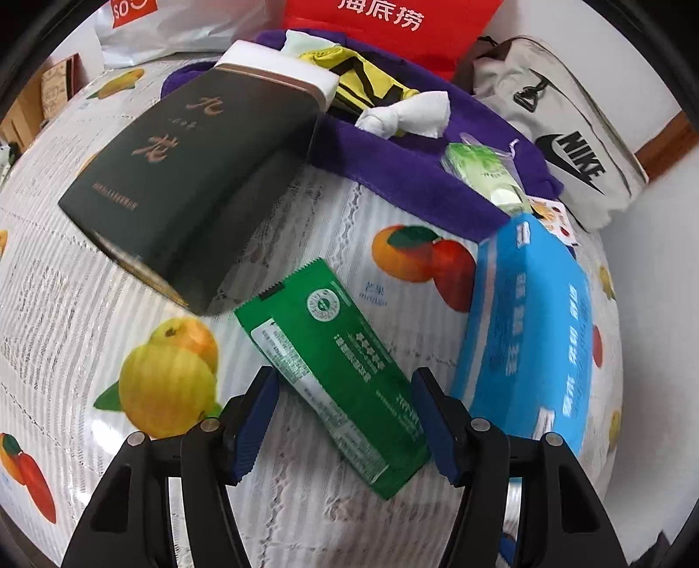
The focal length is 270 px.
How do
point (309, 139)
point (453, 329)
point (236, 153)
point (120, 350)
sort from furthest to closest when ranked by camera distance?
1. point (453, 329)
2. point (309, 139)
3. point (120, 350)
4. point (236, 153)

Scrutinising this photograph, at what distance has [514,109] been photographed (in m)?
0.219

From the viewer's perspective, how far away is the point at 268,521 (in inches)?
3.81

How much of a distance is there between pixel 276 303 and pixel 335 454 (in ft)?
0.261

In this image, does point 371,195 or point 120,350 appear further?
point 371,195

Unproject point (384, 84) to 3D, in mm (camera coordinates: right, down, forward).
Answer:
(34, -190, 174)

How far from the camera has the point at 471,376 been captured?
0.132m

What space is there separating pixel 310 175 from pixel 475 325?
5.59 inches

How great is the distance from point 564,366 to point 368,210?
0.489 feet

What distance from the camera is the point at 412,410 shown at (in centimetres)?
13.3

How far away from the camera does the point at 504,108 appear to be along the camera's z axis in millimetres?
226

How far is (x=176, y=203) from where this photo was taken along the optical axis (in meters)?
0.070

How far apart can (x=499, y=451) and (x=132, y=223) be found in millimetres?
132

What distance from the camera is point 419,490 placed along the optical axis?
12.1cm

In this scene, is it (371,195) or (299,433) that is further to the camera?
(371,195)

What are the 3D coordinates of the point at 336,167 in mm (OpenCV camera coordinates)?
(-5, -89, 160)

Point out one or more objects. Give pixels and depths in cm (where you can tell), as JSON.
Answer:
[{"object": "fruit-print tablecloth", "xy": [65, 331]}, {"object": "white shopping bag", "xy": [144, 31]}, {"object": "white tissue wad", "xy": [406, 116], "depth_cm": 15.4}, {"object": "dark tin box", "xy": [188, 187], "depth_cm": 7.2}, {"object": "purple towel", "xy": [393, 166], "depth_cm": 14.6}, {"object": "red bag", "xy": [385, 26]}]

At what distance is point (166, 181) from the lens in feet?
0.229
